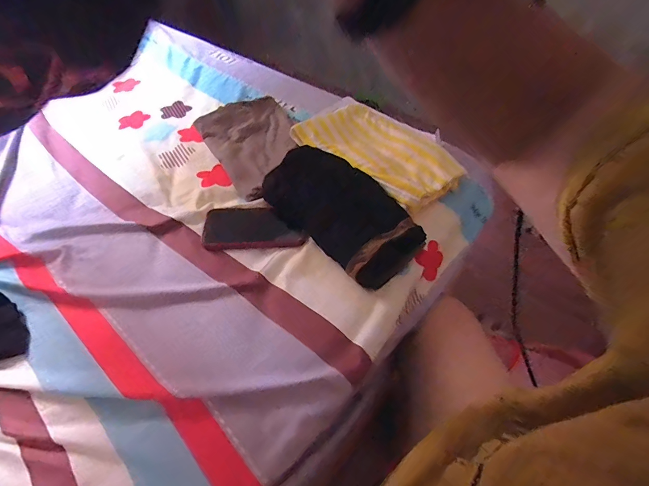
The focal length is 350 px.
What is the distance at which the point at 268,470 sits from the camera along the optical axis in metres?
0.38

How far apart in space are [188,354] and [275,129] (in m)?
0.43

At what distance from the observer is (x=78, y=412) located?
0.41m

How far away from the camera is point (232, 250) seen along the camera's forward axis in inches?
21.63

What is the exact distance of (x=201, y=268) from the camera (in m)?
0.53

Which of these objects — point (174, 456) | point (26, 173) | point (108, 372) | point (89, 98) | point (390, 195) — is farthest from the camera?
point (89, 98)

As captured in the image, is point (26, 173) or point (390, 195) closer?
point (390, 195)

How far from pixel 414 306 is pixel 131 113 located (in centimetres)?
68.9

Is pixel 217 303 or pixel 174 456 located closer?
pixel 174 456

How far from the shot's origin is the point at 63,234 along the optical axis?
556 mm

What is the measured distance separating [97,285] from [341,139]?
453 mm

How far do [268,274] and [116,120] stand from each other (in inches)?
19.85

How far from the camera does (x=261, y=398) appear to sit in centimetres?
42.6

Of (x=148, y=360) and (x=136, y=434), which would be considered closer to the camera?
(x=136, y=434)

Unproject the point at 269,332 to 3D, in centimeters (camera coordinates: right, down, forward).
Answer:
(-7.4, 12.1, 47.6)

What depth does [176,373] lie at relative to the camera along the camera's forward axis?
17.11 inches

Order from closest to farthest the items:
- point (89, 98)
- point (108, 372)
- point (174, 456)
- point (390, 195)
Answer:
point (174, 456), point (108, 372), point (390, 195), point (89, 98)

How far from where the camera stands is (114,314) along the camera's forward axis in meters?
0.49

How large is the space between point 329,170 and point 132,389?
1.344 ft

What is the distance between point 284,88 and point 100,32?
1.638 feet

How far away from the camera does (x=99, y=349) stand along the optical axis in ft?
1.51

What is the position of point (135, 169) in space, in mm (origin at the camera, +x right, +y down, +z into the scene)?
(-348, -136, 653)

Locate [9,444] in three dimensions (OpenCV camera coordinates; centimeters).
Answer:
(-34.7, 22.3, 39.0)
